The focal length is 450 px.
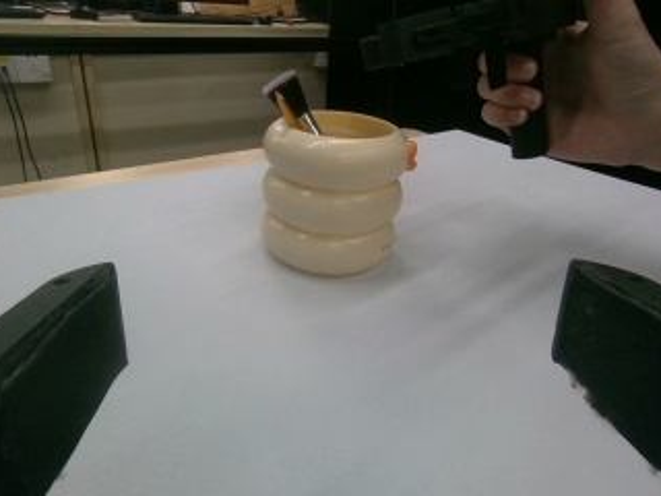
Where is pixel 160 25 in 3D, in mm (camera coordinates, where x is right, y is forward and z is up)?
(-452, 1150, 589)

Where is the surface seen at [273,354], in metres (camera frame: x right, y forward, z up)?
(-0.032, 0.248, -0.059)

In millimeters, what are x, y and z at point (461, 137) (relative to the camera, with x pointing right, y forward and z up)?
(200, 706, 170)

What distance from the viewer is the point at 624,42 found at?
286 millimetres

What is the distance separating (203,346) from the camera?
247mm

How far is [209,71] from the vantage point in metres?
1.593

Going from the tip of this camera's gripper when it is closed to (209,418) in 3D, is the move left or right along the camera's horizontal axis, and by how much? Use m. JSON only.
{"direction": "left", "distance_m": 0.057}

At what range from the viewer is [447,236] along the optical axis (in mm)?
399

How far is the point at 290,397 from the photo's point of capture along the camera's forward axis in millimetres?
222

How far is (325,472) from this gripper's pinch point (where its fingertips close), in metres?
0.116

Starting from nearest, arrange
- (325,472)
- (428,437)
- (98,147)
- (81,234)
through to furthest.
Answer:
(325,472) < (428,437) < (81,234) < (98,147)

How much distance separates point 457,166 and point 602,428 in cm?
39.7

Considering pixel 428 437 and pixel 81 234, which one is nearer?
pixel 428 437

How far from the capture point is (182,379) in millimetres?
224

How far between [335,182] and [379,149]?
1.34 inches

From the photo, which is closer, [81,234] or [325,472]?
[325,472]

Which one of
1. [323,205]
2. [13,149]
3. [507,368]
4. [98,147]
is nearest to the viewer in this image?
[507,368]

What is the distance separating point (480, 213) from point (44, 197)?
411mm

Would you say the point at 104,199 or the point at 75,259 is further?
the point at 104,199

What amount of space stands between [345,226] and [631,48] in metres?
0.204

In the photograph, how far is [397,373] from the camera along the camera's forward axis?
0.246 meters

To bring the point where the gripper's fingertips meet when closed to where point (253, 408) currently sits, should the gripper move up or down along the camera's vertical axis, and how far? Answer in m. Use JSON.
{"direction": "down", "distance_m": 0.070}

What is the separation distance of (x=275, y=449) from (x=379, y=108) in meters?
1.531

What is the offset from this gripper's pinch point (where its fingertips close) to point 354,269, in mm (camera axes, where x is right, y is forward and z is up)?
(16, 204, -8)

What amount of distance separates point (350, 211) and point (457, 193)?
0.237m

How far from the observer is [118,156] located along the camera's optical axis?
1500mm

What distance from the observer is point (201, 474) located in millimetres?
181
